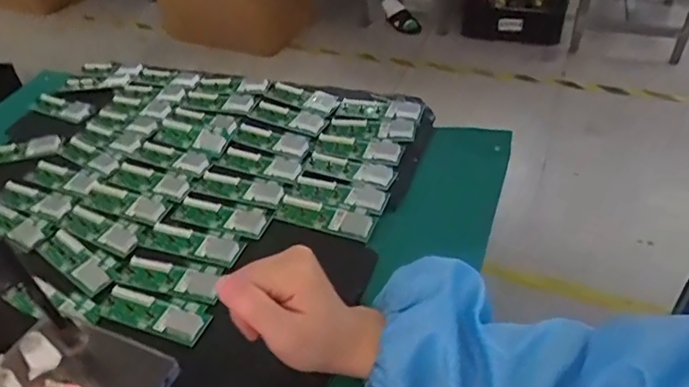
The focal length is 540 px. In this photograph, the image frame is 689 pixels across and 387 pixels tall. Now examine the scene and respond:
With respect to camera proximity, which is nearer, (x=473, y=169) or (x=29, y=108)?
(x=473, y=169)

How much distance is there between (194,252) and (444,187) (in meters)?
0.273

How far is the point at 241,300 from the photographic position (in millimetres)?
318

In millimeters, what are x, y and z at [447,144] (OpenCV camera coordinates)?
(113, -54, 593)

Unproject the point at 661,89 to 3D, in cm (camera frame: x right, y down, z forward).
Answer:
(125.3, -41.3, 212.6)

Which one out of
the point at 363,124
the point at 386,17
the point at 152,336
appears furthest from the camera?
the point at 386,17

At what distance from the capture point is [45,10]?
2388 mm

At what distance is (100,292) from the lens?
476mm

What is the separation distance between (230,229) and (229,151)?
0.131 metres

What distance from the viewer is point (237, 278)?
1.045 feet

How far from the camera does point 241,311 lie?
319 millimetres

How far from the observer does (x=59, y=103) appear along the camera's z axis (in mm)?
727

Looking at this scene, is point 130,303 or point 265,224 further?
point 265,224

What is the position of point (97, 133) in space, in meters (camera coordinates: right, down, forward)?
(-0.307, -0.075, 0.670)

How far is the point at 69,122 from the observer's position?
697 millimetres

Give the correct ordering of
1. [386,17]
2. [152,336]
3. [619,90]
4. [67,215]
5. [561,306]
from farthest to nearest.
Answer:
[386,17] → [619,90] → [561,306] → [67,215] → [152,336]

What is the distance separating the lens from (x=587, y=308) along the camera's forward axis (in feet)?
4.356

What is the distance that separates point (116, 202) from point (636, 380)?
0.493 metres

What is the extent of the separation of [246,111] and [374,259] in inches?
11.29

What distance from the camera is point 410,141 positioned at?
1.951 ft

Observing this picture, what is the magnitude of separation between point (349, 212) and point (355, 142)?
0.111 metres

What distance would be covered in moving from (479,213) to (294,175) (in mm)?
219

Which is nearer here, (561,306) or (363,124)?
(363,124)
